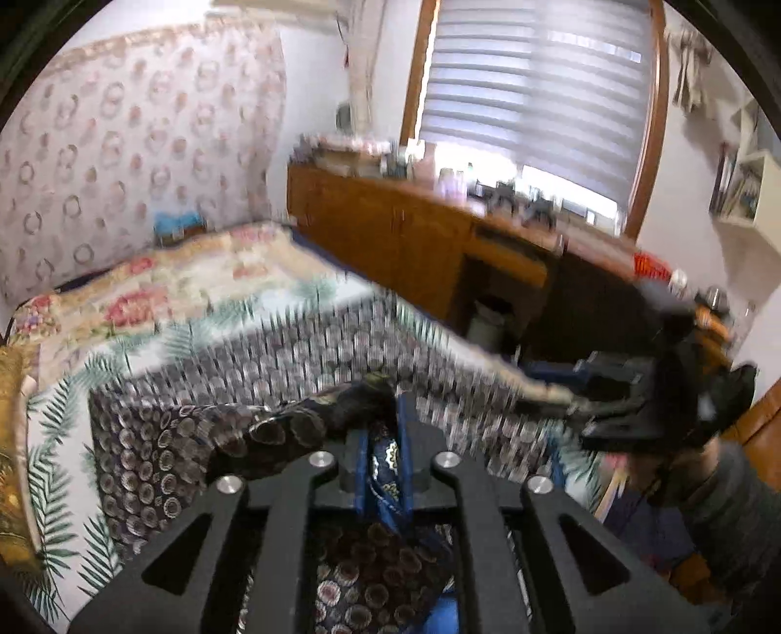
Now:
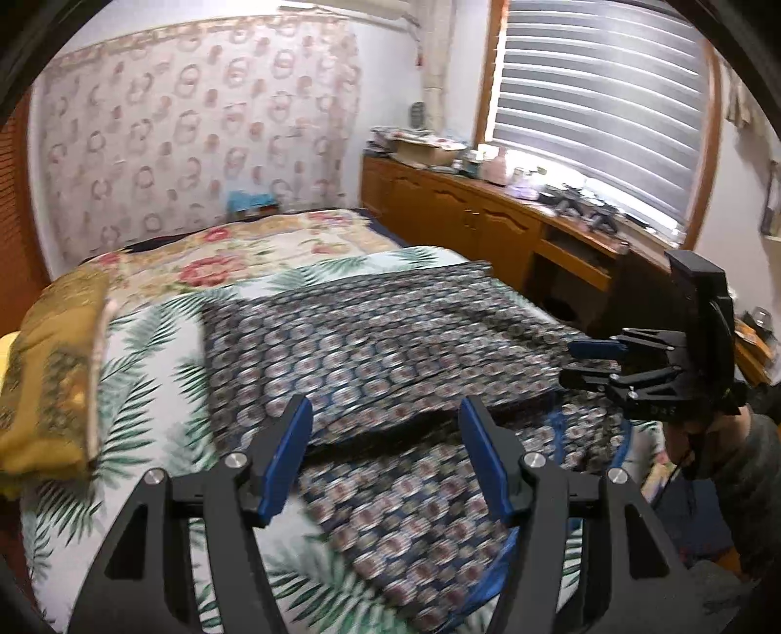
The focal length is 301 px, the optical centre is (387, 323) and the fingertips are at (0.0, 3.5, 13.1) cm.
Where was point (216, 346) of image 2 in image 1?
[101, 445]
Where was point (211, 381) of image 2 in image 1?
[101, 485]
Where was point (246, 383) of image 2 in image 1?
[128, 489]
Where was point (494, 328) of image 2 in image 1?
[394, 379]
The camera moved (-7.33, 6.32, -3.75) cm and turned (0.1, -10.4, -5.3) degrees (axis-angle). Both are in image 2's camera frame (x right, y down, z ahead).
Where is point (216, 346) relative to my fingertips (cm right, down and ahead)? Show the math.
In image 1: (101, 445)
Lens distortion: too large to triangulate
Depth by eye ≈ 27.1 cm
Right of the camera ≈ -17.4 cm
Down from the camera ≈ 2.4 cm
From the fingertips = (right, down, depth) - fingertips = (-17.4, 2.4, 27.1) - (0.0, 3.5, 13.1) = (-17.4, -1.1, 14.0) cm
Is that point where the fingertips would close? no
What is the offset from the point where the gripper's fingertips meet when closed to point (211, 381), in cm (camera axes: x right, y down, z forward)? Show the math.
In image 1: (101, 485)
Lens distortion: too large to triangulate
Depth by eye ≈ 23.7 cm
Right of the camera ≈ -16.1 cm
Down from the camera ≈ 5.3 cm
From the fingertips = (right, down, depth) - fingertips = (-16.1, 5.3, 23.7) - (0.0, 3.5, 13.1) = (-16.1, 1.8, 10.6) cm
Is that point where the fingertips would close? no
